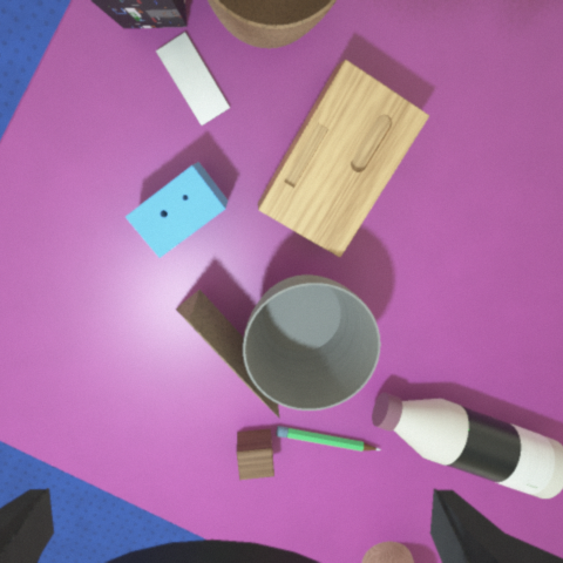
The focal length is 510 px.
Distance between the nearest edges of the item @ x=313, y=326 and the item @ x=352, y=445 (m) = 0.072
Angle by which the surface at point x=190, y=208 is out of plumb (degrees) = 90
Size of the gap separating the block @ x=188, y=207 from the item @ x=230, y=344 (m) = 0.045
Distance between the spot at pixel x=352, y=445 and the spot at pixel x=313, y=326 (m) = 0.123
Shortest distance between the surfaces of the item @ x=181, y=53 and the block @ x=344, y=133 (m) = 0.054
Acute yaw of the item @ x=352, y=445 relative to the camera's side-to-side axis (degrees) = 14
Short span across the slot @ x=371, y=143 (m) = 0.012
